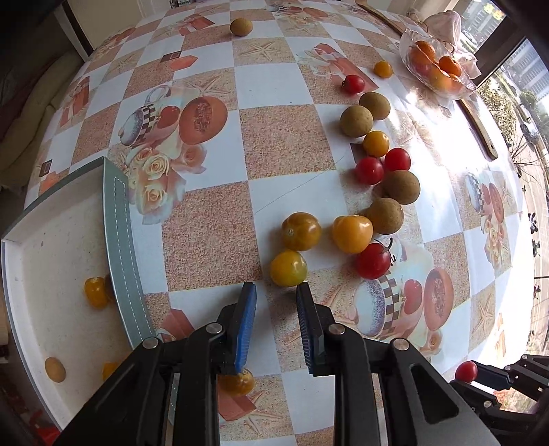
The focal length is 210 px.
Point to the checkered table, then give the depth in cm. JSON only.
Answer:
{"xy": [285, 137], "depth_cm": 14.6}

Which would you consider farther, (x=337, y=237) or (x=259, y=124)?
(x=259, y=124)

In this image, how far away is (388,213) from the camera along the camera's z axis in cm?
11.7

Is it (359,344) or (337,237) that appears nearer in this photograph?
(359,344)

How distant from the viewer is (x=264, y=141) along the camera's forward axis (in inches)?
5.67

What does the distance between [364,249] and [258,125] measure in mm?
118

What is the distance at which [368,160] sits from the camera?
130 mm

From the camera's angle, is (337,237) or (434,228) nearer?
(337,237)

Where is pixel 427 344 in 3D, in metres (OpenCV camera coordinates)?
(0.127, 0.093, 0.126)

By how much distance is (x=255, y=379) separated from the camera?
117 mm

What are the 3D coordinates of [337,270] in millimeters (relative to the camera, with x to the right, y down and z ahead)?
(39, 23, 132)

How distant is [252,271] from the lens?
0.424 ft

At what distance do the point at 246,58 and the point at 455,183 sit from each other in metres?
0.249

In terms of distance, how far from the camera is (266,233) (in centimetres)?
13.4

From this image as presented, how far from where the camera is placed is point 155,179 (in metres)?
0.135

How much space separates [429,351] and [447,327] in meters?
0.028

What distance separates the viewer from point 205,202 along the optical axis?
0.443 ft

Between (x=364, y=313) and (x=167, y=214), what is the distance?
15.0 centimetres

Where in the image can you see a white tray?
(51, 240)

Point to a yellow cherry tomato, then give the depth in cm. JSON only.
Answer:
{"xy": [287, 268], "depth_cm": 11.3}
